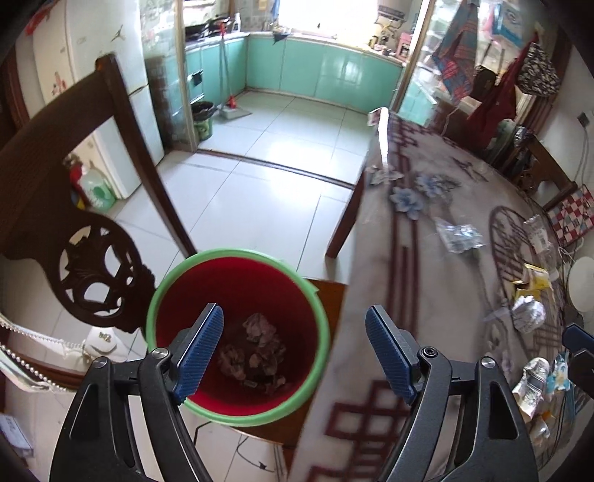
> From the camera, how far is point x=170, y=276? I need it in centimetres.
approx. 28.5 cm
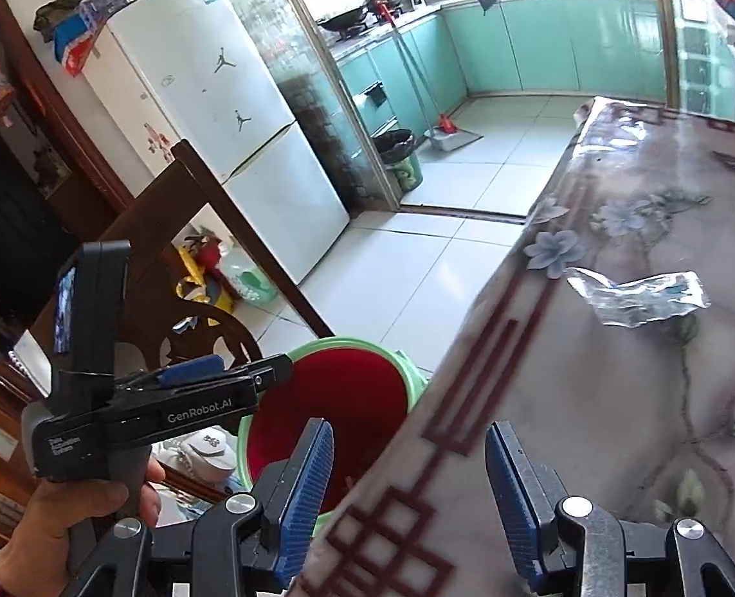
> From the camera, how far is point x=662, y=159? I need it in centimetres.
approx. 36.9 cm
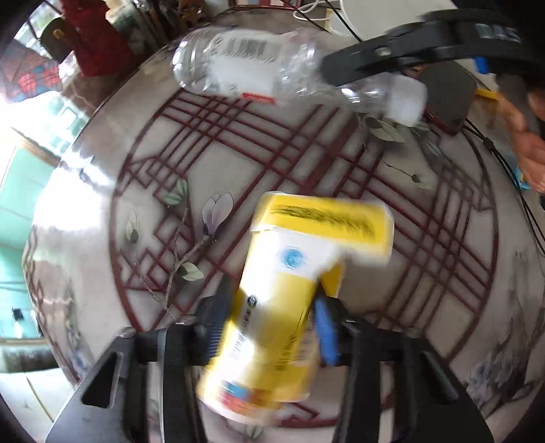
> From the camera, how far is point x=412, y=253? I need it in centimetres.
approx. 13.9 cm
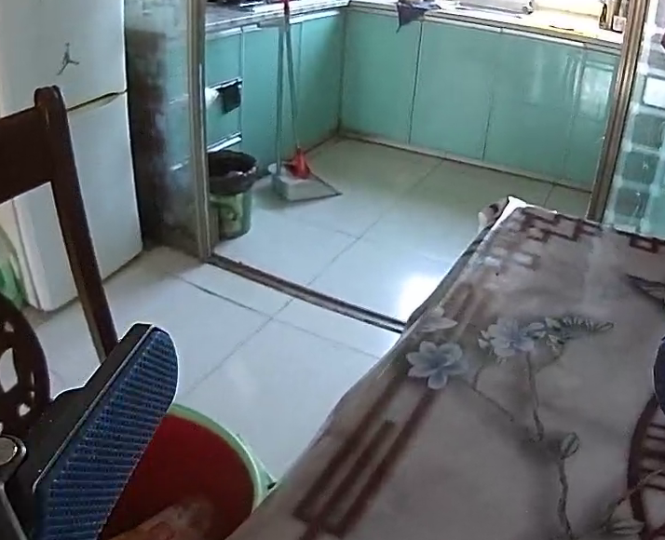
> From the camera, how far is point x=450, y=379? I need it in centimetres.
approx. 51.8 cm
